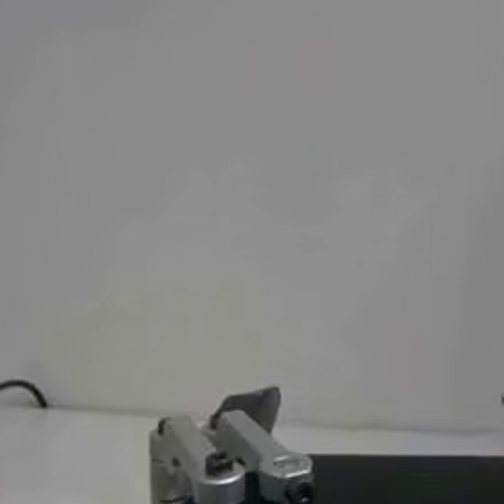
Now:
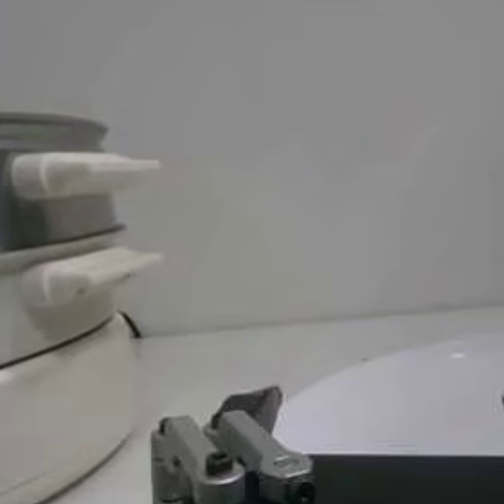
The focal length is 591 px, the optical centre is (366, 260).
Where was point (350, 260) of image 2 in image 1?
[278, 361]
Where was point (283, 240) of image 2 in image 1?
[207, 328]
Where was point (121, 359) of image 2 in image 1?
out of view
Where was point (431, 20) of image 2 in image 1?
[395, 110]
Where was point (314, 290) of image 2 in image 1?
[235, 387]
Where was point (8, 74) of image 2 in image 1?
out of view
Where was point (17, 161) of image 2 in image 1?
out of view
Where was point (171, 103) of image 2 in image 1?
[103, 163]
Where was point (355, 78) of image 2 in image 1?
[304, 163]
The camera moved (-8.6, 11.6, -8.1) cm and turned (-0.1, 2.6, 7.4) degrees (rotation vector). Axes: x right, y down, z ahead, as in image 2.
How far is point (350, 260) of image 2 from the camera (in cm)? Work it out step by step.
In image 1: (278, 361)
Lens distortion: small
Without the rotation = (278, 361) rotated by (0.1, -2.6, -7.4) degrees = (264, 373)
Parallax in y = 373 - 260 = 113 px
Pixels from centre = 373 - 260 = 113 px
Depth = (focal length * move down - pixels from centre * move ahead) / parallax = (591 * 11.6 - 113 * (-8.1)) / 113 = (6855.6 - (-915.3)) / 113 = 7770.9 / 113 = 68.8 cm
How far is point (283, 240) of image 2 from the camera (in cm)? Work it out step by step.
In image 1: (207, 328)
Lens distortion: small
Without the rotation = (207, 328) rotated by (0.1, -2.6, -7.4) degrees = (188, 350)
Parallax in y = 350 - 240 = 110 px
Pixels from centre = 350 - 260 = 90 px
Depth = (focal length * move down - pixels from centre * move ahead) / parallax = (591 * 11.6 - 90 * (-8.1)) / 110 = (6855.6 - (-729)) / 110 = 7584.6 / 110 = 69.0 cm
